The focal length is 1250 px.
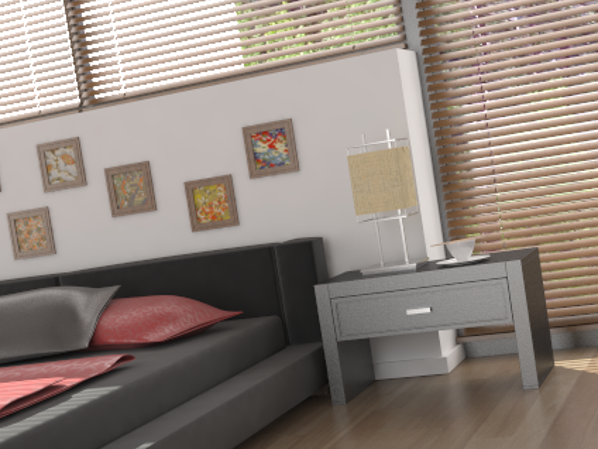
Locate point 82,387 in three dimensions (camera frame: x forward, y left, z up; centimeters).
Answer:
(348, 61, -46)

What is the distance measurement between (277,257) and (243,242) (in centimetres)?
28

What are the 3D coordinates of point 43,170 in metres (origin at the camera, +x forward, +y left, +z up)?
(5.12, 1.06, 0.23)

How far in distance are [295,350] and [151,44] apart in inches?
60.8

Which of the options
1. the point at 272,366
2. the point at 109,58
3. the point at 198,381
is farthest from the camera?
the point at 109,58

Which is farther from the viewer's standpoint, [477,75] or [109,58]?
[109,58]

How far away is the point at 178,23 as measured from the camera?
5181 mm

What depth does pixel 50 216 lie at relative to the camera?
5.14 m

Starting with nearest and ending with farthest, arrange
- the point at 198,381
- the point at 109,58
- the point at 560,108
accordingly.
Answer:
1. the point at 198,381
2. the point at 560,108
3. the point at 109,58

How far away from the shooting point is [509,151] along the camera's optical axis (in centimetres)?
481

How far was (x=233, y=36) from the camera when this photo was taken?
512 centimetres

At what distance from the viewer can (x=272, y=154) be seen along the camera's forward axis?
4.81 meters

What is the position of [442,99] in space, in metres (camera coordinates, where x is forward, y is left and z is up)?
(4.92, -0.54, 0.48)

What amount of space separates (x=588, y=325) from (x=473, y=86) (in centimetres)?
99

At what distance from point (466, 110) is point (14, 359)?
1.93 m

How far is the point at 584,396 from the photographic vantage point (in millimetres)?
3906

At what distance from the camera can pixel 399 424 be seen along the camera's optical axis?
12.7 feet

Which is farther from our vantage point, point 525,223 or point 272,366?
point 525,223

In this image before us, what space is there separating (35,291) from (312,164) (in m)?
1.14

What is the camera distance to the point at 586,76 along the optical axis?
4718mm

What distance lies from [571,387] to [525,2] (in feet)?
4.92

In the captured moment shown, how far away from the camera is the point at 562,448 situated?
329 centimetres

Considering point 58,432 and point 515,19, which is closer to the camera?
point 58,432
